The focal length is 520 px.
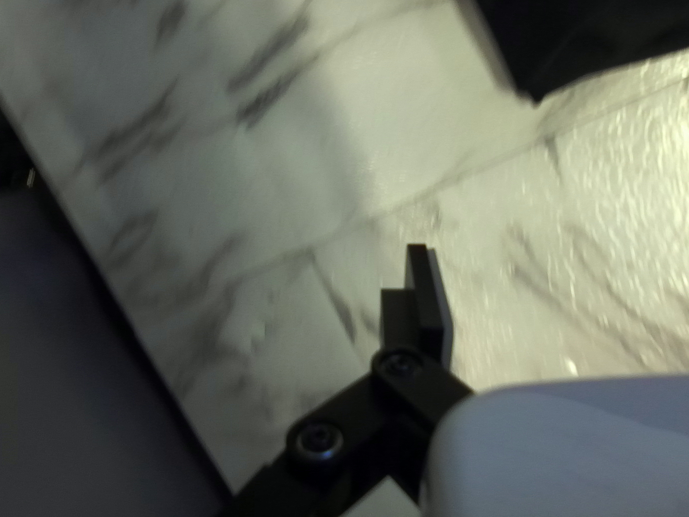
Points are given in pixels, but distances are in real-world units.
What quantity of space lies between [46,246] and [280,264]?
0.18m

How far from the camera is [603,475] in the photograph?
0.06m

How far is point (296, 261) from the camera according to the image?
0.37m

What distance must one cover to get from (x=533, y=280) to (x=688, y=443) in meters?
0.29

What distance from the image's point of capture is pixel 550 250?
1.119ft

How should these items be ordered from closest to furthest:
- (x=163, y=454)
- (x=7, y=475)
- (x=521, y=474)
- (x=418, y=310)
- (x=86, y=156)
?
(x=521, y=474) < (x=418, y=310) < (x=7, y=475) < (x=86, y=156) < (x=163, y=454)

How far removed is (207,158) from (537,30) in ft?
0.74

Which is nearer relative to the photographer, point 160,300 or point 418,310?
point 418,310

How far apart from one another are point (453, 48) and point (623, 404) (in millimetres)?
293

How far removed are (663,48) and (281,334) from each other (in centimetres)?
30.7

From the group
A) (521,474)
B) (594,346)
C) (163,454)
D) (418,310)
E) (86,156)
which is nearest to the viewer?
(521,474)

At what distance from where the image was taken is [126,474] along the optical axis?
0.38 meters

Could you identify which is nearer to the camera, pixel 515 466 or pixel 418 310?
pixel 515 466

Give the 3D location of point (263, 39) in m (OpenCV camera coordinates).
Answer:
(-0.052, -0.141, 0.340)

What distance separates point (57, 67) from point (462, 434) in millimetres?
399

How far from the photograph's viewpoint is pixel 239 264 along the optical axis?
383mm

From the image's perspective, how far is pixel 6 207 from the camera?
0.39 metres

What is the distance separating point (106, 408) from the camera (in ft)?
1.29

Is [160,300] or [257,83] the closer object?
[257,83]

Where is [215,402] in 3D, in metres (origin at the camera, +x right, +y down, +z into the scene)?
(-0.104, 0.116, 0.417)

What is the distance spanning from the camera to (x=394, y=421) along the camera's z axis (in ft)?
0.32

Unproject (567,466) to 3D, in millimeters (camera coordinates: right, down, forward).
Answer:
(28, 26, 64)

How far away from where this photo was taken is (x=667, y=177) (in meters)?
0.32
